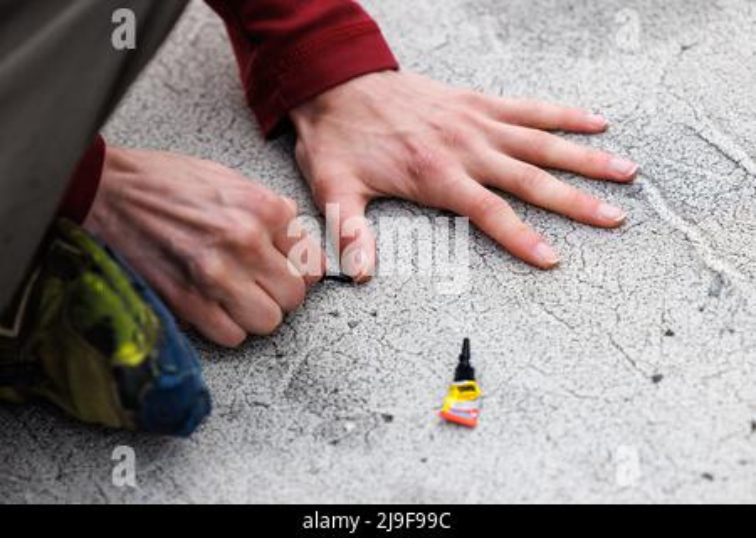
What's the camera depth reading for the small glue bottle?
84.8 centimetres
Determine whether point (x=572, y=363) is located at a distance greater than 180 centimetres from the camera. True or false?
false
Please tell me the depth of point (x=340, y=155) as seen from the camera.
94.0 centimetres
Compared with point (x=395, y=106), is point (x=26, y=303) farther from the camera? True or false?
false
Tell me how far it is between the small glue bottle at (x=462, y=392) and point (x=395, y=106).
19.4 centimetres
